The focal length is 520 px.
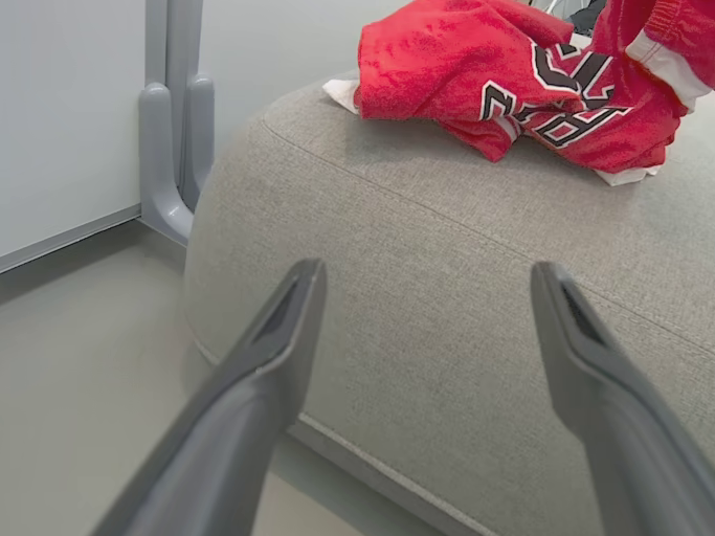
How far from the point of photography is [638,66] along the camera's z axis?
323 millimetres

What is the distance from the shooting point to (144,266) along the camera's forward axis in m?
0.708

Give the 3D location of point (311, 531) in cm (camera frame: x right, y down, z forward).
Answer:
(-4.0, 24.3, 48.3)

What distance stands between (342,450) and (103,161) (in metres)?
0.427

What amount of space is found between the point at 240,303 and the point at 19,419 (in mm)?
270

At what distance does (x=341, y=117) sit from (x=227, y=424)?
34.5cm

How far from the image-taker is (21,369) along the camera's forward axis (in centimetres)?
55.4

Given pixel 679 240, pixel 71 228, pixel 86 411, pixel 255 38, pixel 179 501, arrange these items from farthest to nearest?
1. pixel 255 38
2. pixel 71 228
3. pixel 86 411
4. pixel 679 240
5. pixel 179 501

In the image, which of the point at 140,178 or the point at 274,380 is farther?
the point at 140,178

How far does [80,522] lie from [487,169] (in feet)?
1.450

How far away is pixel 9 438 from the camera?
1.624 ft

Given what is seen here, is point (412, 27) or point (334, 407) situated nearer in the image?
point (412, 27)

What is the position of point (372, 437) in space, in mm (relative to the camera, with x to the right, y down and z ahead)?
(14, 132, 405)

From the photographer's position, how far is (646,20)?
0.315m

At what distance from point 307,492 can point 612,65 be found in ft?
1.524

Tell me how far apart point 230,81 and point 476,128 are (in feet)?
1.549

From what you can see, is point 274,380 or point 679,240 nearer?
point 274,380

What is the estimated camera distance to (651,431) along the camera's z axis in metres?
0.065

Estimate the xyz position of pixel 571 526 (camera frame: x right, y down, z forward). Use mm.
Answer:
(150, 181, 345)

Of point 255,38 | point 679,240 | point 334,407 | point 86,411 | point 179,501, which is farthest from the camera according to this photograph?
point 255,38

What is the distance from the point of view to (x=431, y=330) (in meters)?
0.335

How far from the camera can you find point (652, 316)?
0.971 ft

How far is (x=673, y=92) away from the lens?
0.324 meters
